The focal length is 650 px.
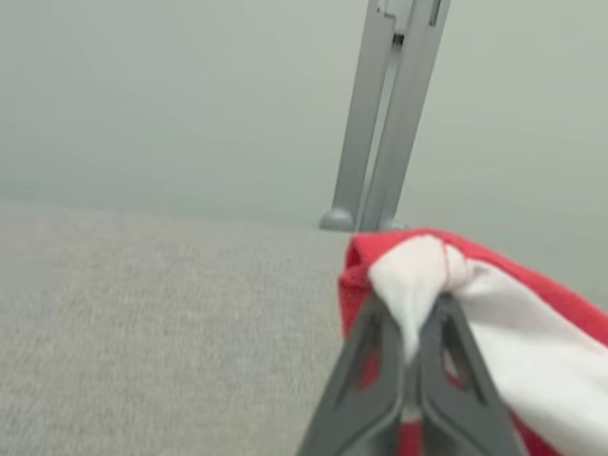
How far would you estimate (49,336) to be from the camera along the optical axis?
0.30 meters

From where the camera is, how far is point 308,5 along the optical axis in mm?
663

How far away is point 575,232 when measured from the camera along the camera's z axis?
798mm

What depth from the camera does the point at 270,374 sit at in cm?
29.6

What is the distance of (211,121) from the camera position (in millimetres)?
713

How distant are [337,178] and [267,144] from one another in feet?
0.29

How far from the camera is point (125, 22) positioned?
26.05 inches

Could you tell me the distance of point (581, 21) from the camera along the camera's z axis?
67.2 centimetres

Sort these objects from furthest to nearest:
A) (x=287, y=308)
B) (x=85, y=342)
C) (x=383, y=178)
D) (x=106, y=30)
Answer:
(x=383, y=178), (x=106, y=30), (x=287, y=308), (x=85, y=342)

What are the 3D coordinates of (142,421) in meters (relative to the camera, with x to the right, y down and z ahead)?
(-0.064, 0.077, 0.262)

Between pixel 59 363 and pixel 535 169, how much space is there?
61.8 cm

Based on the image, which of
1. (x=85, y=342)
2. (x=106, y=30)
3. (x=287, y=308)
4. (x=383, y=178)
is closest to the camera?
(x=85, y=342)

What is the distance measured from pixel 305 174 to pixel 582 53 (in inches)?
13.32

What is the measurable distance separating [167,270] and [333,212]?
42.2cm

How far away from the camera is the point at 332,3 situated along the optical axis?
2.175ft

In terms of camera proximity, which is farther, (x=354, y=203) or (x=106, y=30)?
(x=354, y=203)

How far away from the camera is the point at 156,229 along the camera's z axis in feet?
1.35

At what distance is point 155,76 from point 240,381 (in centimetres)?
47.1

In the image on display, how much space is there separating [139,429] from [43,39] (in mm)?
517

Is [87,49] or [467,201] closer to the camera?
[87,49]

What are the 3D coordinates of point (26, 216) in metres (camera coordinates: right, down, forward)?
(-0.163, -0.007, 0.407)

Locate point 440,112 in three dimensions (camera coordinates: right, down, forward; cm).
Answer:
(15.6, -13.2, 71.4)

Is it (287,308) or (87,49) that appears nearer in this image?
(287,308)
